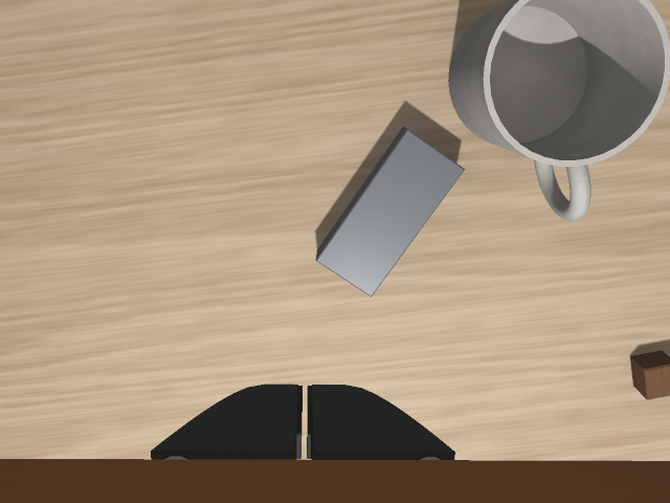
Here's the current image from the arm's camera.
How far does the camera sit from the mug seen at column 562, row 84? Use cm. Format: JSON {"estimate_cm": 38.9}
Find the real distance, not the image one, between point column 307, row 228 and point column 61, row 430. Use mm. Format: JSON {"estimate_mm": 231}
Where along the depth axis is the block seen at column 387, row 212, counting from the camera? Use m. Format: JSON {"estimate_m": 0.386}
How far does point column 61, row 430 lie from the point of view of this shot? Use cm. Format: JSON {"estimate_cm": 45.6}
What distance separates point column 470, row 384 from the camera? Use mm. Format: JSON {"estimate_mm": 444}
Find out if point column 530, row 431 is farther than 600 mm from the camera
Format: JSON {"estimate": false}
